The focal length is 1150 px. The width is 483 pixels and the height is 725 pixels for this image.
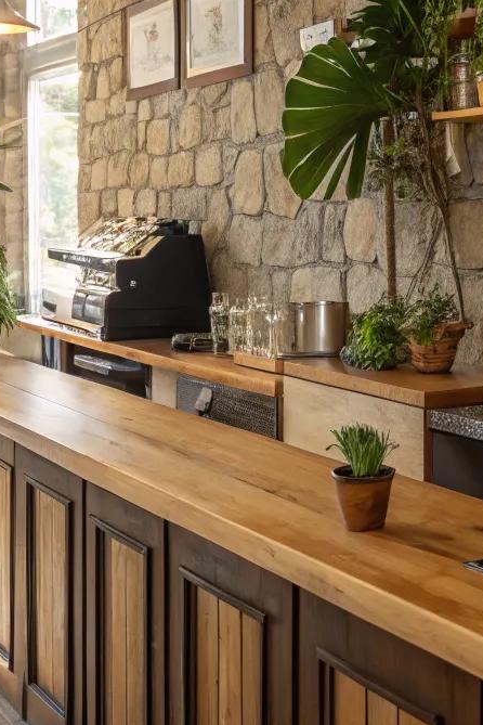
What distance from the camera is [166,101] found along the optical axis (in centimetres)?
554

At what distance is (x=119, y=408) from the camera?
3.35 meters

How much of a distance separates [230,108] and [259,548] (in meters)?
3.37

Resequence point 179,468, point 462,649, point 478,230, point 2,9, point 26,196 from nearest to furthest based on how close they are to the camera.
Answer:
point 462,649 → point 179,468 → point 478,230 → point 2,9 → point 26,196

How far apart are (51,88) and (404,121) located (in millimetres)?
3944

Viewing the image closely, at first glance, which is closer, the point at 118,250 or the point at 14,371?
the point at 14,371

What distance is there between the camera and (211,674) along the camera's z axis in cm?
236

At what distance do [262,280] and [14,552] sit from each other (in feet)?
6.11

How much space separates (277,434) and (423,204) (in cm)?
94

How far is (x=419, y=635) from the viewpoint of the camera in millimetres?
1597

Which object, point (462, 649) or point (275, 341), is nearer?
point (462, 649)

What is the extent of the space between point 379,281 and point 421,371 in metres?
0.70

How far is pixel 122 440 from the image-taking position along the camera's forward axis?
285 centimetres

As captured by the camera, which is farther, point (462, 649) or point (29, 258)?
point (29, 258)

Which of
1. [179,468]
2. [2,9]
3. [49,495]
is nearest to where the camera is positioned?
[179,468]

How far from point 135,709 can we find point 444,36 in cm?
206

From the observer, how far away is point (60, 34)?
686cm

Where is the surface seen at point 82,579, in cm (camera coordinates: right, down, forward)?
(-39, 53, 294)

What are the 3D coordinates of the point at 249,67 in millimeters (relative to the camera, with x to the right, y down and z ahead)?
(34, -1254, 4814)

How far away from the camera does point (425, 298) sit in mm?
3901

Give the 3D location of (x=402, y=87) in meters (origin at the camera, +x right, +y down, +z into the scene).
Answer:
(0.52, -0.89, 3.64)

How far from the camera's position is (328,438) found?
3638mm

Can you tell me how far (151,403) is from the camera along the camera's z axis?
341 cm
